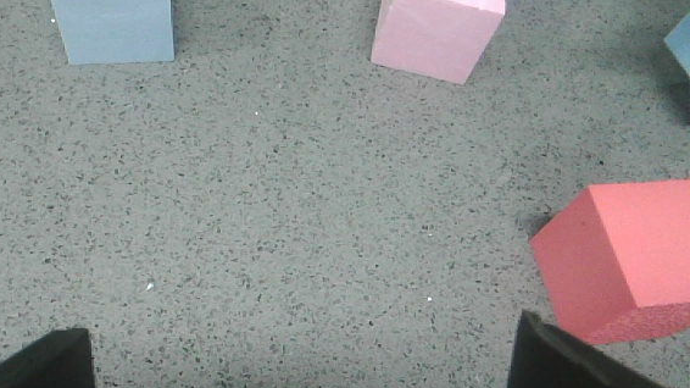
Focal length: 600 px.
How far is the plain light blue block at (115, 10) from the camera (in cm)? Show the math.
Physical size ~ 5.9 cm
Endpoints: (55, 13), (169, 9)
Size in the image = sqrt((169 - 55)**2 + (13 - 9)**2) = 114 px
Distance from the camera = focal length * physical size / size in the image = 600 * 5.9 / 114 = 31.1 cm
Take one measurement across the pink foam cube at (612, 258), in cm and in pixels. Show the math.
Physical size ~ 7.9 cm
Endpoints: (608, 185), (618, 341)
Size in the image = sqrt((618 - 608)**2 + (341 - 185)**2) = 156 px
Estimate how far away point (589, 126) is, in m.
0.382
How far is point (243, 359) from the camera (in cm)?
28.2
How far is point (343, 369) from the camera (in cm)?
28.7
